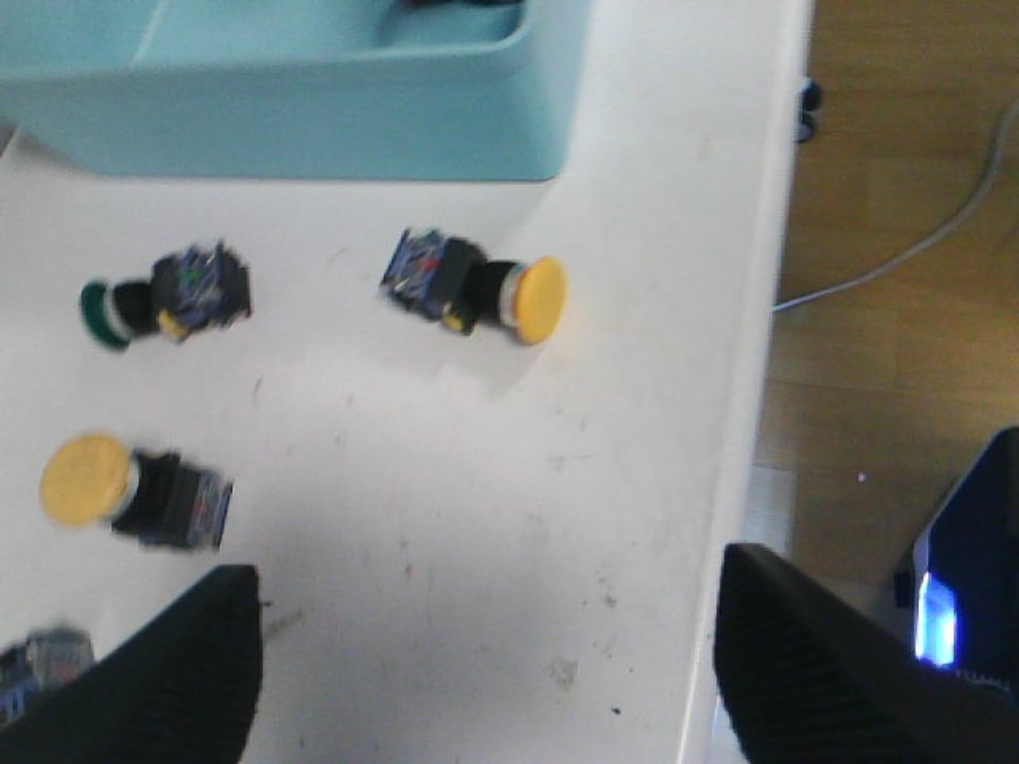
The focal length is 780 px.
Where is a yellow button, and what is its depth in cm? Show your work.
Location: (83, 486)
Edges: (85, 435), (85, 524)
Apparent size = 524 - 435 = 89 px
Actual size ~ 3.5 cm
Distance from the camera = focal length * actual size / apparent size = 780 * 3.5 / 89 = 30.7 cm
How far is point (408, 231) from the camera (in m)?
0.358
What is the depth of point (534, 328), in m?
0.328
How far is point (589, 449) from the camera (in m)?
0.322
